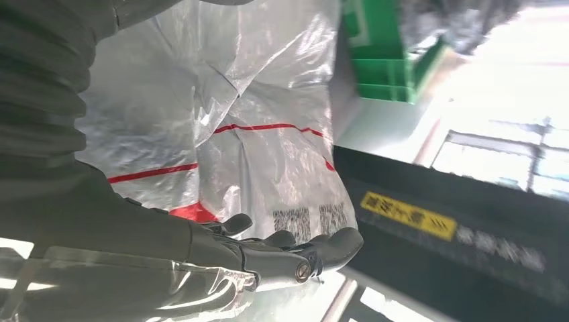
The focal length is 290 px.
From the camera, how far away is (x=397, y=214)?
0.27 metres

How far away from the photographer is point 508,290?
7.75 inches

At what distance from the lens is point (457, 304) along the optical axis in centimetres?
20.3

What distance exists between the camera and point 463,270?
0.706 ft

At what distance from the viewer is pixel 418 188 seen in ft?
0.91

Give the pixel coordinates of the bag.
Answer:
[255, 100]

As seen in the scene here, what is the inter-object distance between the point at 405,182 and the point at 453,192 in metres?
0.04

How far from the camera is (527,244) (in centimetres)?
21.1

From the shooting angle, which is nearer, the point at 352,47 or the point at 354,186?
the point at 354,186

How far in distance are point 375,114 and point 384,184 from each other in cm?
27.0

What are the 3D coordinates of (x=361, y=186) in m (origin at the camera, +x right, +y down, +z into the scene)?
(0.082, 0.023, 0.302)

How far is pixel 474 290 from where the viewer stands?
0.670 feet

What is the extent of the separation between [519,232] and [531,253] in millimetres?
17

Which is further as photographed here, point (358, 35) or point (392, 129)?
point (392, 129)

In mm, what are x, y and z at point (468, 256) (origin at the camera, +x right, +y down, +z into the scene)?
(142, 71, 220)

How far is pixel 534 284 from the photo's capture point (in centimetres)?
19.4

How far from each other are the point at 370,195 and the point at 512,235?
116 mm

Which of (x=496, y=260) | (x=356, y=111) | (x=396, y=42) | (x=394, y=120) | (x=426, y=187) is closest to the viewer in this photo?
(x=496, y=260)
